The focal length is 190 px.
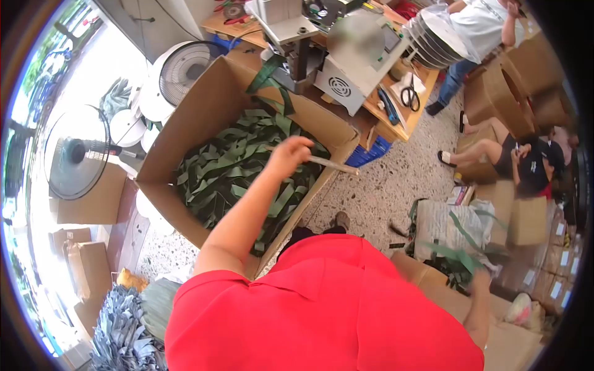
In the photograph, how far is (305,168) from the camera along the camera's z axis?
0.89 meters

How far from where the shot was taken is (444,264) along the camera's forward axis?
3.414 ft

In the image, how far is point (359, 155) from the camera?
92.1 cm

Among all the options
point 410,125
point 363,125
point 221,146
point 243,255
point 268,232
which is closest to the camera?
point 243,255

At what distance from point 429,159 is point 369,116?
1.13m

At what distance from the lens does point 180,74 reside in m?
0.69

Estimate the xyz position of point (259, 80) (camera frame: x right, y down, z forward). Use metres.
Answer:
(-0.133, -0.394, 0.591)

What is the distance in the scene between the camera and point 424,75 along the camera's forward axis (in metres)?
0.61

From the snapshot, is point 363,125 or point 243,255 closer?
point 243,255

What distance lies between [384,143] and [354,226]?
0.77 m

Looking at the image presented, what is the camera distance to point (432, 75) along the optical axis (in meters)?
0.61

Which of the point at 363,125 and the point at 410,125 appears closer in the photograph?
the point at 410,125

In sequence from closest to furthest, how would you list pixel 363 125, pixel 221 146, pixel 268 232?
pixel 363 125, pixel 268 232, pixel 221 146

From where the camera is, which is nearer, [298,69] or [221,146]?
[298,69]

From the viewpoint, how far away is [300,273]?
211 mm

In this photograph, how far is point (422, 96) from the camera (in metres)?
0.59

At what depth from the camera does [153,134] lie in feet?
2.83

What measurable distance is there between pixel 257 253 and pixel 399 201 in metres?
1.14

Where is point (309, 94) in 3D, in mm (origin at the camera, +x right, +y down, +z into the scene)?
(44, -334, 606)

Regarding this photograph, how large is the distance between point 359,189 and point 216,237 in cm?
118.4

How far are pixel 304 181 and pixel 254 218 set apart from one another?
559 mm

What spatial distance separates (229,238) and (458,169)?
1883 millimetres

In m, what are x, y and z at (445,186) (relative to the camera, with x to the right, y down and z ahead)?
(1.376, -0.035, 1.383)
